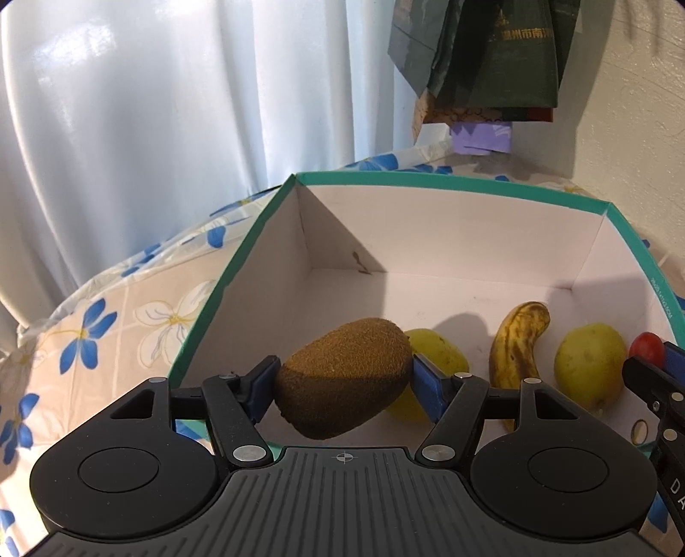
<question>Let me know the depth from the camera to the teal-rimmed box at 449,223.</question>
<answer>Approximately 26.0 centimeters</answer>
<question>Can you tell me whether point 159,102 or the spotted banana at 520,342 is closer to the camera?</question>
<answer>The spotted banana at 520,342</answer>
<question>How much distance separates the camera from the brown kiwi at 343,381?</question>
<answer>Approximately 12.0 centimeters</answer>
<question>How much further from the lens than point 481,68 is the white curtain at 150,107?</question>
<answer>Approximately 5.2 centimeters</answer>
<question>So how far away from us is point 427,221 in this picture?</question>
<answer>Approximately 26.3 centimeters</answer>
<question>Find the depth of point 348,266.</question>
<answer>Approximately 31.7 centimeters</answer>
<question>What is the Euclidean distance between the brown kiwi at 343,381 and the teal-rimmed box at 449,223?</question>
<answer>Approximately 18.9 centimeters</answer>
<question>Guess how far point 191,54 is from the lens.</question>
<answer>Approximately 29.7 centimeters</answer>
